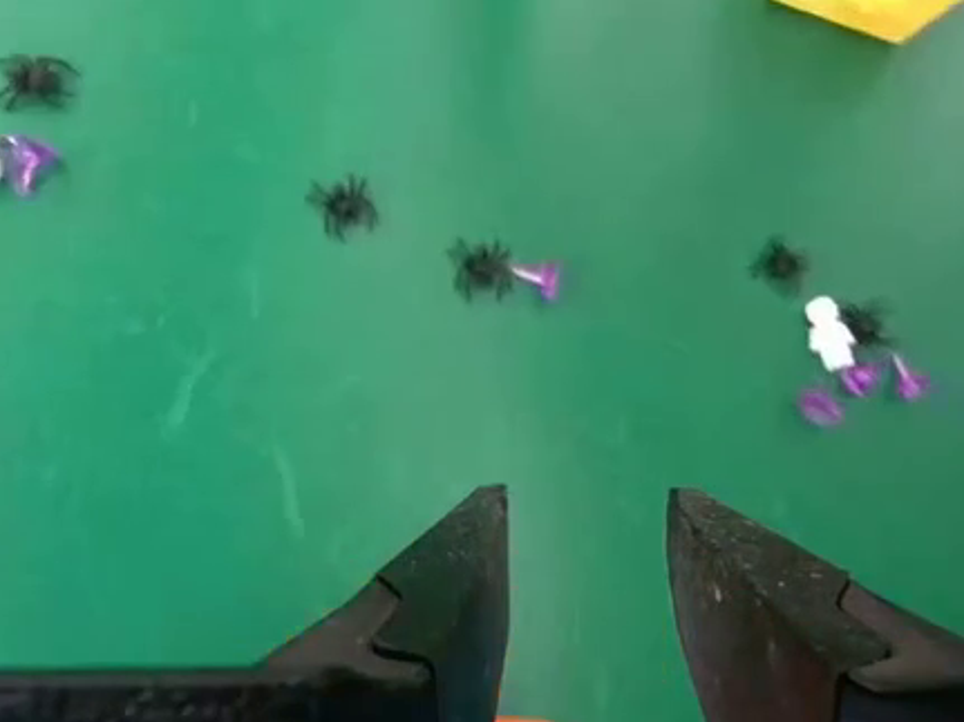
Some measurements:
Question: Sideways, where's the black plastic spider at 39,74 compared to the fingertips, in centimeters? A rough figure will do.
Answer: 22 left

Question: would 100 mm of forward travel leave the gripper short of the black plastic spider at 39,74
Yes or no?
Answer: Yes.

